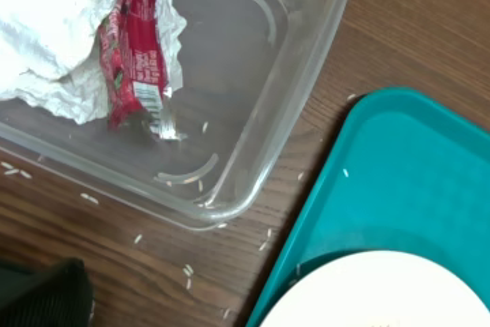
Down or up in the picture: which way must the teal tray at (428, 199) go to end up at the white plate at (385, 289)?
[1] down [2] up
[1]

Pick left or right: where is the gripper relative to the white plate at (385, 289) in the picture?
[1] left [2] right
[1]

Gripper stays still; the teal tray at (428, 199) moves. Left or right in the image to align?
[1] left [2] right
[1]

